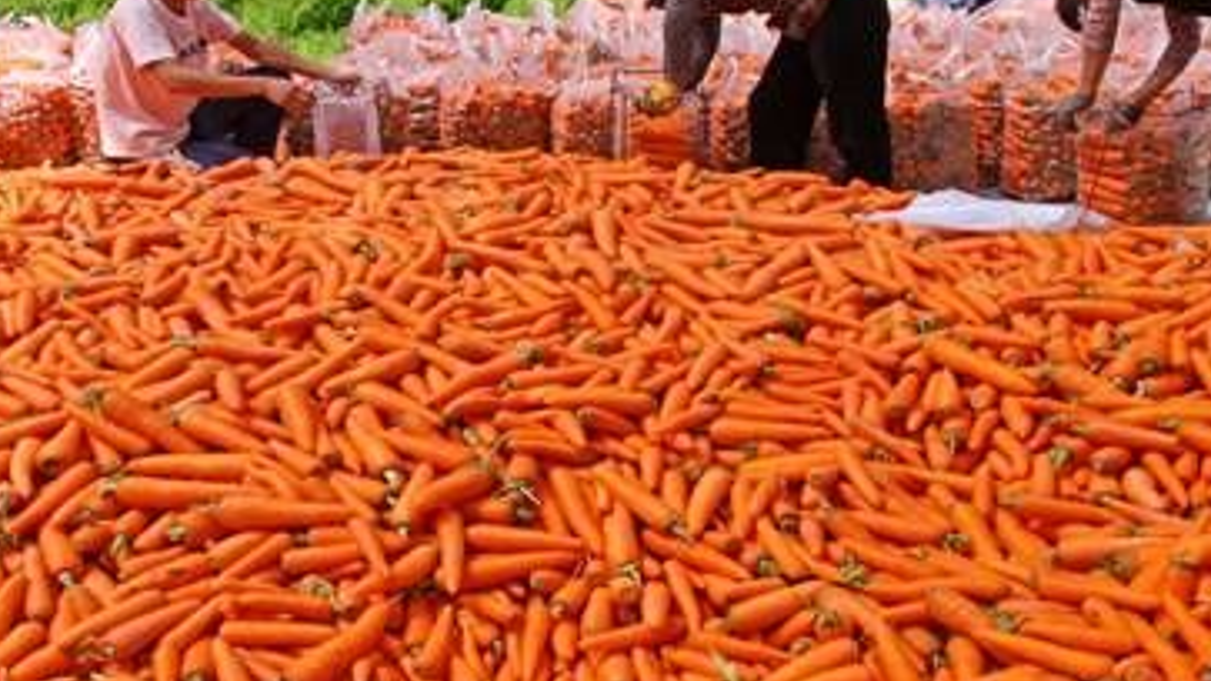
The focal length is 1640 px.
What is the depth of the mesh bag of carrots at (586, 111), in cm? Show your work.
Opposite edges: (587, 77), (587, 157)
True size ~ 30.0 cm
Size in pixels = 157 - 77 = 80 px
Depth = focal length * true size / size in pixels = 1640 * 30.0 / 80 = 615.0 cm
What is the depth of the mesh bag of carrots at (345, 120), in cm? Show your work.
Opposite edges: (307, 120), (380, 120)
True size ~ 27.3 cm
Size in pixels = 380 - 307 = 73 px
Depth = focal length * true size / size in pixels = 1640 * 27.3 / 73 = 613.3 cm
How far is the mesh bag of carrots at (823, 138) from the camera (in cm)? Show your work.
Opposite edges: (822, 105), (842, 177)
True size ~ 28.5 cm
Size in pixels = sqrt((842 - 822)**2 + (177 - 105)**2) = 75 px
Depth = focal length * true size / size in pixels = 1640 * 28.5 / 75 = 623.2 cm
